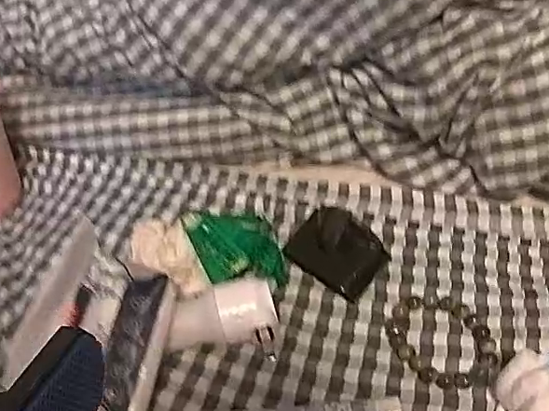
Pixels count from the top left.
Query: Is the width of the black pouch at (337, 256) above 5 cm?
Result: yes
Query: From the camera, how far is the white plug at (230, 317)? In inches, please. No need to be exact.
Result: 14 in
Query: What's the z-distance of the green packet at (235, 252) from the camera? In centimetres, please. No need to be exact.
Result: 40 cm
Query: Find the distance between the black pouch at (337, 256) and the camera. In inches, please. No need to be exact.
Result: 16 in
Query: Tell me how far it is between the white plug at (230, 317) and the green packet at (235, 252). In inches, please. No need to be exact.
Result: 2 in
